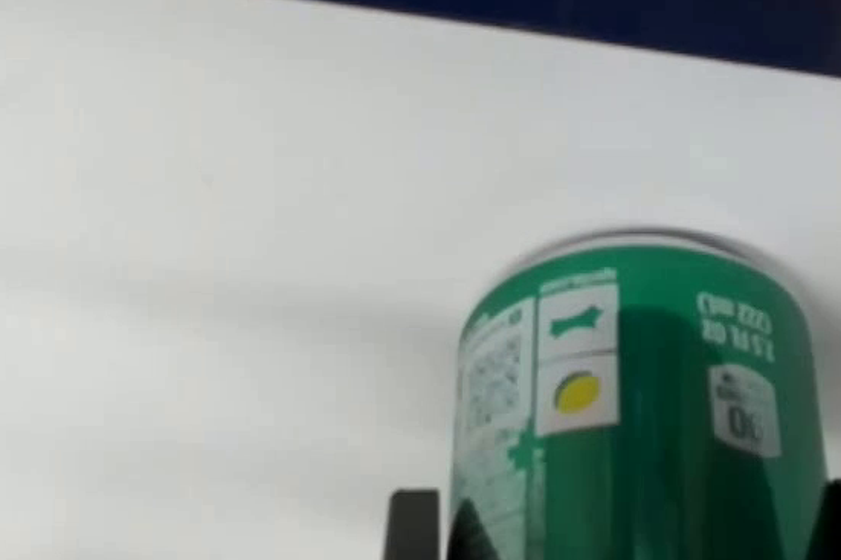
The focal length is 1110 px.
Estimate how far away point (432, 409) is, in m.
0.222
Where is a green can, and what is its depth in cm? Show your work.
Position in the image: (641, 470)
Edge pixels: (450, 533), (819, 498)
Size in pixels = sqrt((819 - 450)^2 + (533 - 498)^2) = 371 px
Actual size: about 5.1 cm
Distance from the camera = focal length * actual size / size in pixels = 1110 * 5.1 / 371 = 15.3 cm
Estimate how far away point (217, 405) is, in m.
0.232
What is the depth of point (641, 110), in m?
0.153
